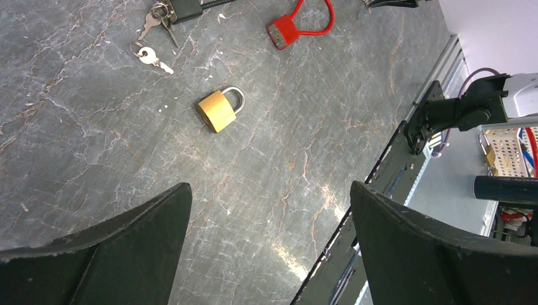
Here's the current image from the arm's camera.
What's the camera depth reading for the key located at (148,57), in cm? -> Roughly 26 cm
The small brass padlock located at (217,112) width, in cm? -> Roughly 3 cm
